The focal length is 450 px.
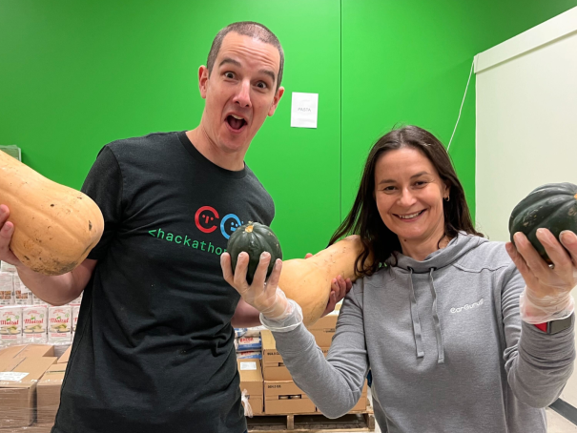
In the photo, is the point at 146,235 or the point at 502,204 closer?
the point at 146,235

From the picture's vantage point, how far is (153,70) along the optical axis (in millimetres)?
3854

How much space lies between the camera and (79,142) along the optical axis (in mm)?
3783

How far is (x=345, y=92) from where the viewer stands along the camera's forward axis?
13.5ft

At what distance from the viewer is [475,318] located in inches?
49.8

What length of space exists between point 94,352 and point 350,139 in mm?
3285

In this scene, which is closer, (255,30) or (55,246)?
(55,246)

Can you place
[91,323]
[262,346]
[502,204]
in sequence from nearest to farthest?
[91,323] → [262,346] → [502,204]

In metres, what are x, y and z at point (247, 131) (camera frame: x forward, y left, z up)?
(1.37, 0.13, 0.26)

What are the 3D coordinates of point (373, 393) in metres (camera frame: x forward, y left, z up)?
(1.40, -0.26, -0.55)

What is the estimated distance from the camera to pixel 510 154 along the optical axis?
3919 millimetres

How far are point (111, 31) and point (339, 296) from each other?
333cm

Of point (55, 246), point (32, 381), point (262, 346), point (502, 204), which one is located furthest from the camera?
point (502, 204)

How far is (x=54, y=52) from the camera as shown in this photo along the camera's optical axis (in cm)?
371

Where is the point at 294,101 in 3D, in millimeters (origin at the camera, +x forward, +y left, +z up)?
(4007, -50, 1031)

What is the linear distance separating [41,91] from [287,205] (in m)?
2.31

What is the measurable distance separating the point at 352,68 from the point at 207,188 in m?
3.15

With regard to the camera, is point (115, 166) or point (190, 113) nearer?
point (115, 166)

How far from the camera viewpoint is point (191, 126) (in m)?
3.93

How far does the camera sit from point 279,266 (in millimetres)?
1068

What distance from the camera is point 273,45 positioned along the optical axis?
1.38 metres

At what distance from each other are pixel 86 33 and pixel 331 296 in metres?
3.39

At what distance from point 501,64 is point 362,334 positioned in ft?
11.6
